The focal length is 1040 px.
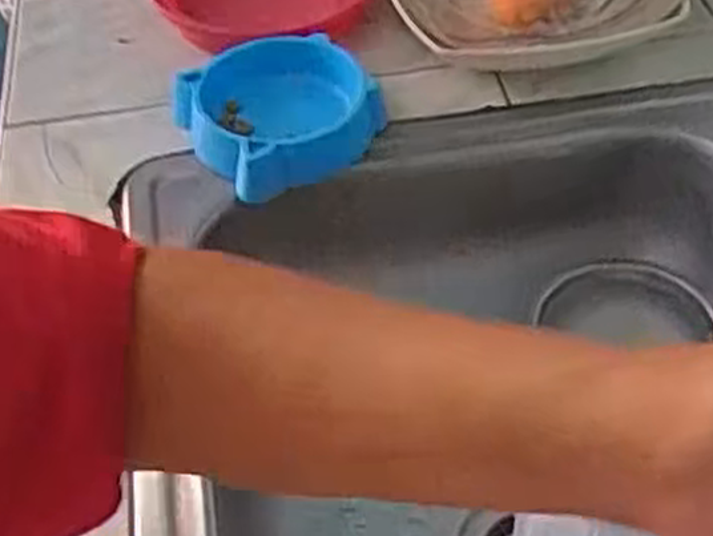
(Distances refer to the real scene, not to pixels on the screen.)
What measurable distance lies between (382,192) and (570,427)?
0.546 metres

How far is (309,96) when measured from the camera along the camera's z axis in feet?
2.705

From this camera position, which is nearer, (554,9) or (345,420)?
(345,420)

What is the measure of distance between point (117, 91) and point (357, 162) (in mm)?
227

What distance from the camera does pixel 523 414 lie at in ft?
0.912

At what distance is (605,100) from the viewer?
823mm

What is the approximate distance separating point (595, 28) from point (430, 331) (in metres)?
0.582

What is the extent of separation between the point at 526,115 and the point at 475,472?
1.801 ft

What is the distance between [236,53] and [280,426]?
1.802 feet

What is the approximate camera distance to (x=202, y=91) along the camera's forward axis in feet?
2.638

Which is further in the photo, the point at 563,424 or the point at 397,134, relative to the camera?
the point at 397,134

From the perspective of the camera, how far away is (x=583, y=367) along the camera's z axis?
0.268m

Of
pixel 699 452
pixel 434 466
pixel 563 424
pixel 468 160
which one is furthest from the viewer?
pixel 468 160

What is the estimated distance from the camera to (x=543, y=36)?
0.833 metres

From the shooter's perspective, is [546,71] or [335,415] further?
[546,71]

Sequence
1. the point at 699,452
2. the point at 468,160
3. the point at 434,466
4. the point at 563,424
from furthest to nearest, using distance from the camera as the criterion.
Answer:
the point at 468,160 > the point at 434,466 > the point at 563,424 > the point at 699,452

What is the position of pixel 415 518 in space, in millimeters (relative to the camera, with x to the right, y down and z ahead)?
(41, 173, 716)

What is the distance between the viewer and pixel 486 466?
29.1cm

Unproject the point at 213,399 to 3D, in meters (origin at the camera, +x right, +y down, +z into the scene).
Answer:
(-0.047, 0.043, 0.339)

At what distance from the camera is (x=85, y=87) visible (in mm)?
893

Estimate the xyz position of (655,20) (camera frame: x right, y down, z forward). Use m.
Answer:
(0.228, -0.189, 0.802)

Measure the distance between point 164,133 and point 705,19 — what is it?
44.3cm

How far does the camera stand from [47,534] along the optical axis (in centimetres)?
33.5
